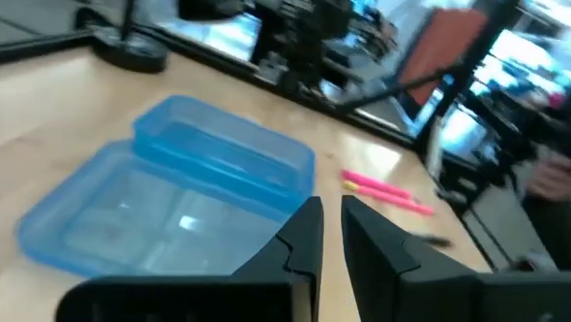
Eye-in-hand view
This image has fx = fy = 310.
**Tell the distance of the fingers tips to the pink pen at x=356, y=177. (Unit: m)**
0.442 m.

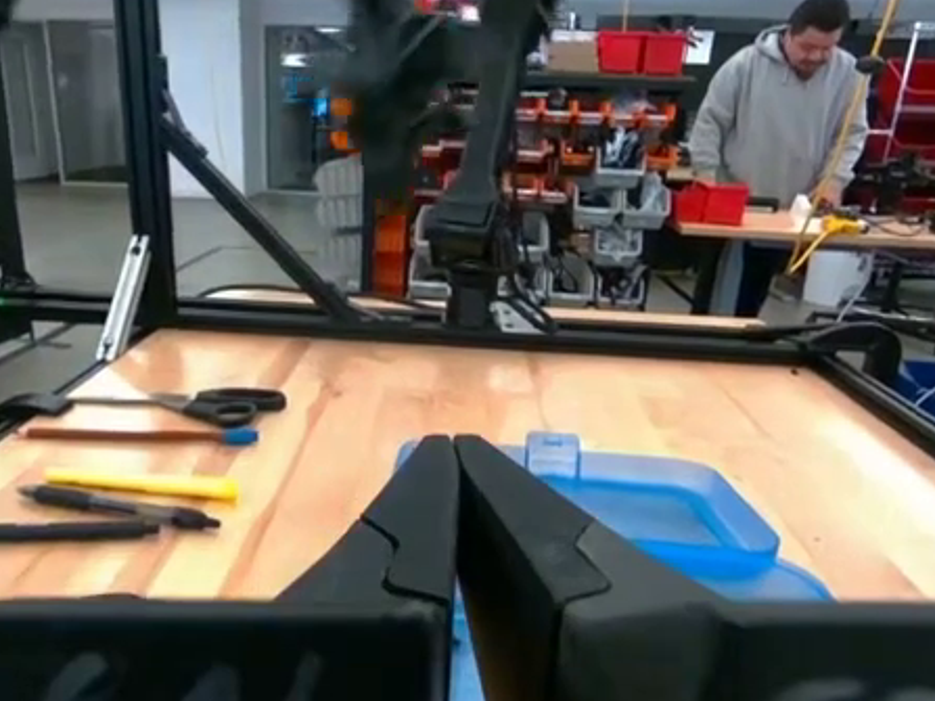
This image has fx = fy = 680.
**Tell the distance of the fingers tips to the yellow highlighter at x=193, y=486. (Unit: m)**
0.375 m.

